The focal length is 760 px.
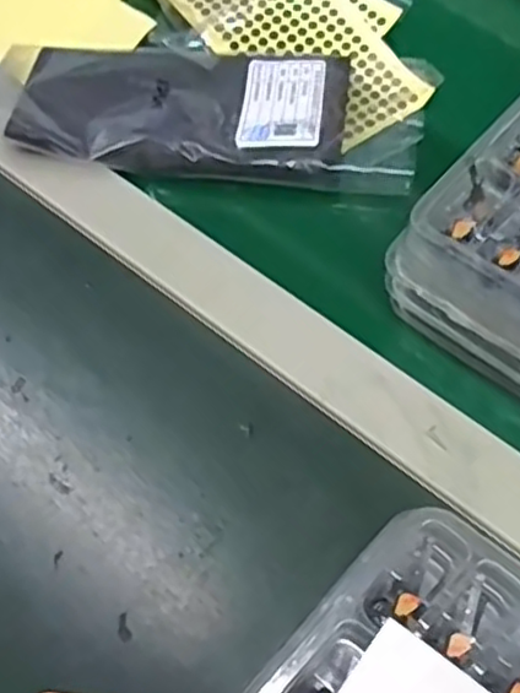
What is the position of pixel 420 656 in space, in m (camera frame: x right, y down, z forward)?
(0.040, 0.078, 0.181)

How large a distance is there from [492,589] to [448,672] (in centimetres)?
9.8

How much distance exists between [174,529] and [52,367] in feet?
0.367

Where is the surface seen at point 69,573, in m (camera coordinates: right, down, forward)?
(-0.085, 0.102, 0.328)

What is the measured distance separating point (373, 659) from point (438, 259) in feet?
0.696

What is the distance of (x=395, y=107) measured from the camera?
0.475 m

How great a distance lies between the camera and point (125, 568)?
328 millimetres

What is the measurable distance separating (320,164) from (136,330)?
0.456ft

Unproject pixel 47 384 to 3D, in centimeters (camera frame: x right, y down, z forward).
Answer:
(-10.7, 2.1, 38.4)

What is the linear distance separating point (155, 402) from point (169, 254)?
0.085 meters

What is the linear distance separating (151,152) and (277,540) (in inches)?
9.38

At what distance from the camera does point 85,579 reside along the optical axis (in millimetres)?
326

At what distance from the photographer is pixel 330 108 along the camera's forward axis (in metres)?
0.457

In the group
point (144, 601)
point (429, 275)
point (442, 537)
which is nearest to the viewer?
point (442, 537)

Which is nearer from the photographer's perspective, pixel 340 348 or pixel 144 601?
pixel 144 601

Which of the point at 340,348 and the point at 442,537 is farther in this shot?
the point at 340,348

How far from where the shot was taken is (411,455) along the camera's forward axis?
344 millimetres

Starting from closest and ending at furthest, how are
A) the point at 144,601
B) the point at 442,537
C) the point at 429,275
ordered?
the point at 442,537, the point at 144,601, the point at 429,275

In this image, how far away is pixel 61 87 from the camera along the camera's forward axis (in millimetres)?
472

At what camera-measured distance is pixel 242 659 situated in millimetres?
299

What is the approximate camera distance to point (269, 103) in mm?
464

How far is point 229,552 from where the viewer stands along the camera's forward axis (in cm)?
32.8
